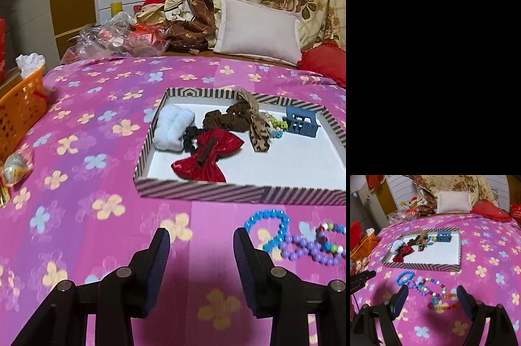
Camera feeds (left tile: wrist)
Query: How wide does the hand have to open to take the white scrunchie at column 170, row 126?
Result: 4 cm
Query: What's the as-the-crow-flies distance from the striped tray at column 235, row 192 to the blue clip at column 302, row 122?
Result: 20 cm
Query: What's the camera depth reading for the pink sheet at column 75, row 210?
Result: 22 cm
Query: which is nearer, the blue clip at column 302, row 122 or the striped tray at column 235, row 192
Result: the striped tray
